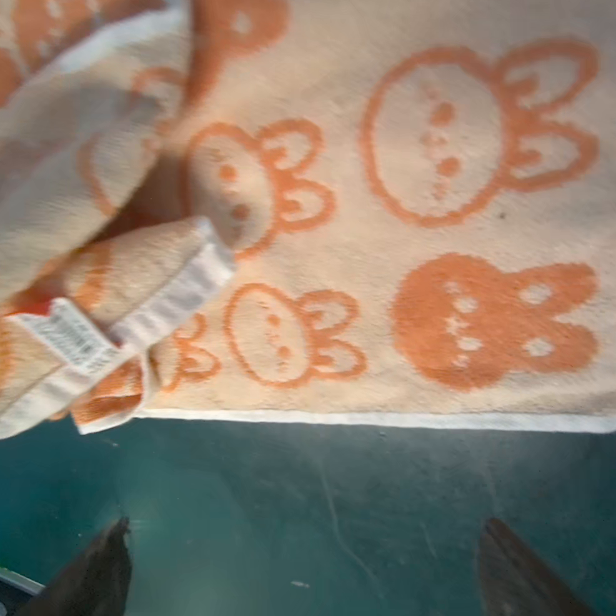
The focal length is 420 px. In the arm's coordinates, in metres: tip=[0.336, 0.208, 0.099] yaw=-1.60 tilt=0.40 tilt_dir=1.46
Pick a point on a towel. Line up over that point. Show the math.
Towel: pixel (417, 135)
Where the gripper would land: (373, 351)
Error right in the picture: about 0.008 m
Error up in the picture: about 0.076 m
Picture right, in the arm's axes = (cos(yaw), sin(yaw)) = (cos(-1.60), sin(-1.60)) = (-0.029, -1.000)
Picture up, in the arm's axes = (-sin(yaw), cos(yaw)) = (1.000, -0.029)
Move = error right * picture right + error up * picture up = 0.008 * (-0.029, -1.000) + 0.076 * (1.000, -0.029) = (0.076, -0.010) m
Target = tip + move = (0.336, 0.208) + (0.076, -0.010) = (0.412, 0.198) m
Length of the move = sqrt(0.076^2 + (-0.010)^2) = 0.077 m
Lined up already (within 0.02 m)? 0.077 >= 0.02, so no
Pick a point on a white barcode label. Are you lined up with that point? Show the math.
White barcode label: pixel (67, 332)
Where the gripper would land: (373, 351)
Error right in the picture: about -0.095 m
Error up in the picture: about 0.017 m
Picture right, in the arm's axes = (cos(yaw), sin(yaw)) = (cos(-1.60), sin(-1.60)) = (-0.029, -1.000)
Picture up, in the arm's axes = (-sin(yaw), cos(yaw)) = (1.000, -0.029)
Move = error right * picture right + error up * picture up = -0.095 * (-0.029, -1.000) + 0.017 * (1.000, -0.029) = (0.020, 0.095) m
Target = tip + move = (0.336, 0.208) + (0.020, 0.095) = (0.356, 0.303) m
Length of the move = sqrt(0.020^2 + 0.095^2) = 0.097 m
Lined up (within 0.02 m)? 0.097 >= 0.02, so no
